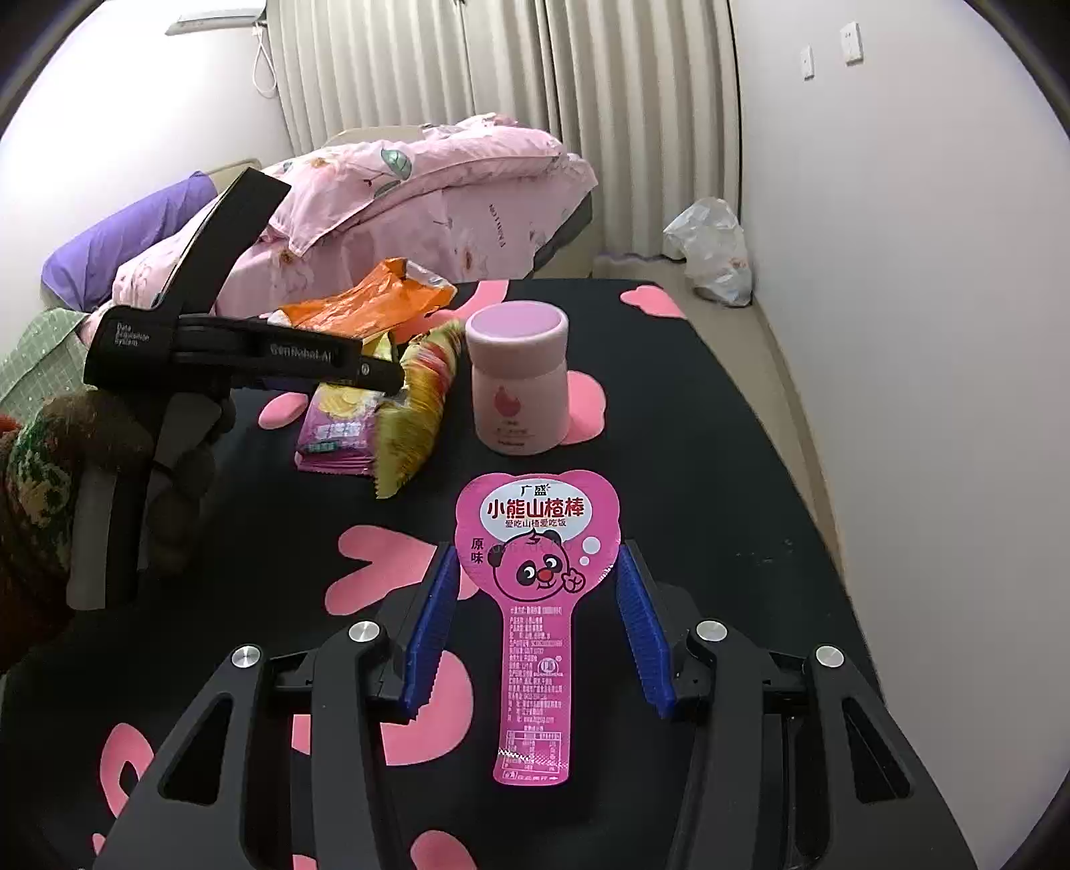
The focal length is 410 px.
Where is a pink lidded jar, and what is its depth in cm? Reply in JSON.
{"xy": [519, 382], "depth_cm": 19.0}
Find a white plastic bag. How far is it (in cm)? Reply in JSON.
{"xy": [709, 248], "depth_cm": 138.5}
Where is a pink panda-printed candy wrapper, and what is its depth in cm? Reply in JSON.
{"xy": [536, 576], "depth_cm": 11.4}
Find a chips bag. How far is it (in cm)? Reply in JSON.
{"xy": [335, 436], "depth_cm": 21.4}
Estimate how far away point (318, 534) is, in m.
0.18
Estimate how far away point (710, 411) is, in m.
0.23
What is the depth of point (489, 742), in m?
0.11
